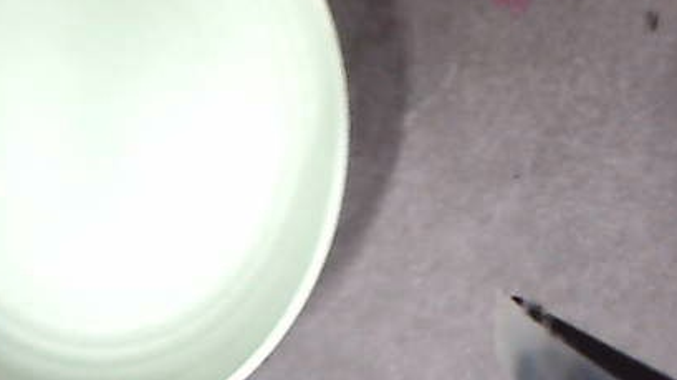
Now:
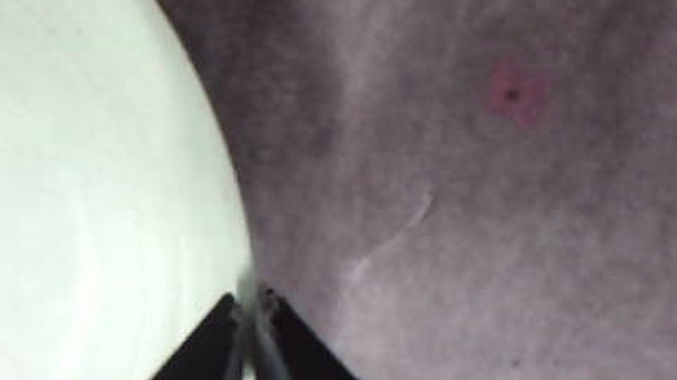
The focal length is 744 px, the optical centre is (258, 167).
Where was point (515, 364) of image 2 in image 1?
[516, 178]
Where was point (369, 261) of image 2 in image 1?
[415, 113]
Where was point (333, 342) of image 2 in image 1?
[391, 174]
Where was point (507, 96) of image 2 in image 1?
out of view
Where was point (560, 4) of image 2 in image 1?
out of view
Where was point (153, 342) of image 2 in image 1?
[265, 181]
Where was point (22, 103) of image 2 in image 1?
[184, 19]
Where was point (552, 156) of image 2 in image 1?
[535, 29]
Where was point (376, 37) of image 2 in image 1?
out of view
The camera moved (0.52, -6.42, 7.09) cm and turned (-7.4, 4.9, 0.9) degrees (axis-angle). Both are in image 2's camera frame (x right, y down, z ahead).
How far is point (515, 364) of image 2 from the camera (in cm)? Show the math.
Match in image 1: (516, 178)
Lens distortion: small
Corrected for the turn = (516, 178) rotated by (7.4, -4.9, -0.9) degrees = (447, 79)
Parallax in y = 79 - 364 = -285 px
Pixels from centre = 79 - 167 = -88 px
Depth = (focal length * move down - pixels from centre * move ahead) / parallax = (744 * (-6.42) - (-88) * 7.09) / (-285) = (-4776.48 - (-623.92)) / (-285) = -4152.56 / (-285) = 14.6 cm
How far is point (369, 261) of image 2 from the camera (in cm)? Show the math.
Match in image 1: (415, 113)
Lens distortion: small
Corrected for the turn = (415, 113) rotated by (7.4, -4.9, -0.9) degrees = (350, 14)
Parallax in y = 14 - 261 = -247 px
Pixels from centre = 14 - 167 = -153 px
Depth = (focal length * move down - pixels from centre * move ahead) / parallax = (744 * (-6.42) - (-153) * 7.09) / (-247) = (-4776.48 - (-1084.77)) / (-247) = -3691.71 / (-247) = 14.9 cm
